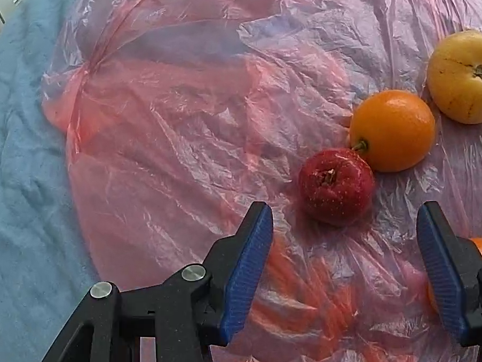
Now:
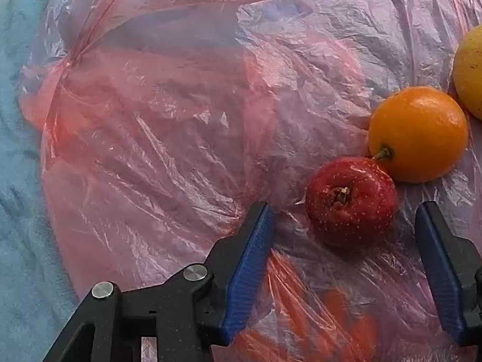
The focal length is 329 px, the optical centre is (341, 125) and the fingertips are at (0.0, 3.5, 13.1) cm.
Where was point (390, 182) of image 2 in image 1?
[369, 169]
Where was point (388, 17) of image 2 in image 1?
[371, 30]
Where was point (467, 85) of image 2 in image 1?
[438, 88]
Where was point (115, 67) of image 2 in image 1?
[132, 74]
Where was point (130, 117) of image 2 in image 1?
[147, 113]
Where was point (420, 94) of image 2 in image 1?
[392, 96]
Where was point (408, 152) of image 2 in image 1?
[381, 145]
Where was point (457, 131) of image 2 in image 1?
[425, 127]
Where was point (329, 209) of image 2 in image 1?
[317, 188]
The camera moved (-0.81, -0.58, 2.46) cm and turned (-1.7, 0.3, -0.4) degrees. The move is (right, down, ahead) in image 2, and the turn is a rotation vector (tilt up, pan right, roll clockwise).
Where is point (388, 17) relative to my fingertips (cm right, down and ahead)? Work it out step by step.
Match in image 1: (371, 30)
Lens distortion: small
Without the rotation = (371, 30) rotated by (1.7, -0.3, 0.4) degrees = (370, 20)
Shift in x = 370 - 388 = -18 px
Pixels from centre = 370 - 341 = 29 px
Depth = (focal length · move right - pixels from centre · move ahead) / shift = (329 · (-0.81) - 29 · 2.46) / (-18) = (-266.49 - 71.34) / (-18) = -337.83 / (-18) = 18.8 cm
Right of the camera ≈ 2.8 cm
Down from the camera ≈ -6.4 cm
Offset = (right, down, depth) - fingertips = (2.8, -6.4, 18.8) - (0.0, 3.5, 13.1) = (2.8, -9.9, 5.7) cm
Between the fingers? no
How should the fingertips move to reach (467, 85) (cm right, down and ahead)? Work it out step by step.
Match in image 1: (438, 88)
Lens distortion: too large to triangulate
Depth ≈ 14.7 cm
Right of the camera ≈ 6.0 cm
Down from the camera ≈ -1.9 cm
Offset = (right, down, depth) - fingertips = (6.0, -1.9, 14.7) - (0.0, 3.5, 13.1) = (6.0, -5.4, 1.6) cm
Between the fingers? no
